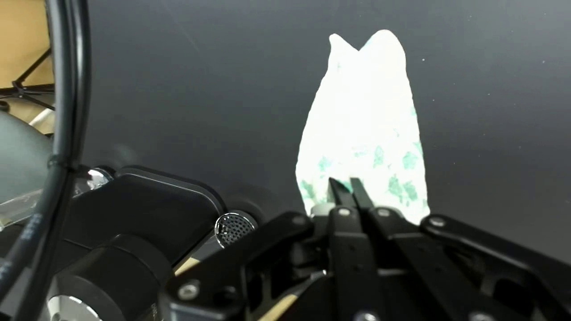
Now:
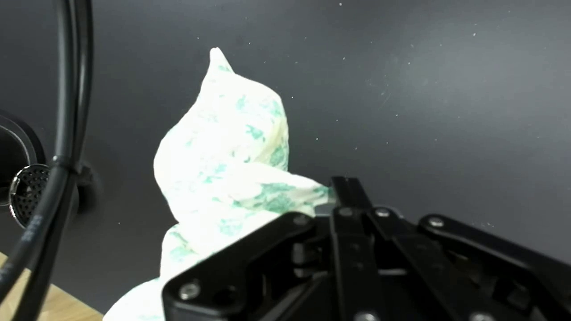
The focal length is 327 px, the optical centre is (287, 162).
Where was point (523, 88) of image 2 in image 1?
out of view
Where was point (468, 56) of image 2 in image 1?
[541, 81]
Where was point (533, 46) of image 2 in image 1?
out of view
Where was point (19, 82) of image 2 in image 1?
[195, 159]
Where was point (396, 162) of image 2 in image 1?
[491, 169]
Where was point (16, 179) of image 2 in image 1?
[216, 224]
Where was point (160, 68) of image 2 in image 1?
[292, 133]
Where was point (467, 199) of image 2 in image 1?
[554, 187]
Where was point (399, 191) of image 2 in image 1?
[495, 189]
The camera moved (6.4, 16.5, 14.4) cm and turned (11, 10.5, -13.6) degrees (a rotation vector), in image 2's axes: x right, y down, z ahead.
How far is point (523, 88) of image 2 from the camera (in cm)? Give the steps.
In image 1: out of view, so can't triangulate
Depth by eye ≈ 33.8 cm
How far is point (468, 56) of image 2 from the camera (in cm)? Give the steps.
In image 1: (541, 81)
Lens distortion: small
Without the rotation = (541, 81) rotated by (-11, -10.5, 13.6) degrees = (457, 198)
Shift in y = 198 - 56 = 142 px
Pixels from centre = 198 - 162 = 36 px
Depth = (focal length · move down - pixels from centre · move ahead) / shift = (327 · 16.5 - 36 · 14.4) / 142 = (5395.5 - 518.4) / 142 = 4877.1 / 142 = 34.3 cm
